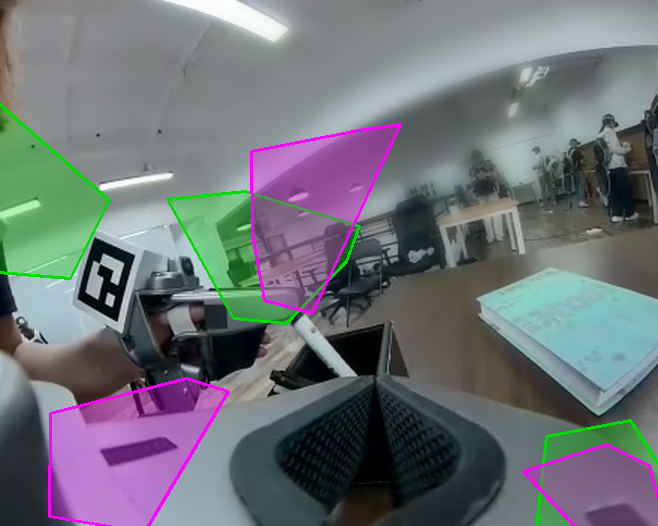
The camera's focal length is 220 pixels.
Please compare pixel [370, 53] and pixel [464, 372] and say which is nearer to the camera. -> pixel [464, 372]
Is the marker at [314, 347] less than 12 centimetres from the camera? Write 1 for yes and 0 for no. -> 0
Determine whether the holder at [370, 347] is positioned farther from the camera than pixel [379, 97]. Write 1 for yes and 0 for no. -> 0
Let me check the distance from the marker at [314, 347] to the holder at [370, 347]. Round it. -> roughly 5 centimetres
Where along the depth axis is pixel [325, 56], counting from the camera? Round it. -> roughly 246 centimetres
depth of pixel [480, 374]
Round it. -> roughly 21 centimetres
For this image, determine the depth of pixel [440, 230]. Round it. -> roughly 204 centimetres
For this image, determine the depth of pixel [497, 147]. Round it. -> roughly 418 centimetres
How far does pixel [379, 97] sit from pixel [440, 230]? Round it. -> roughly 180 centimetres
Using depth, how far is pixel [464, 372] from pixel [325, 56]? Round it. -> roughly 369 centimetres
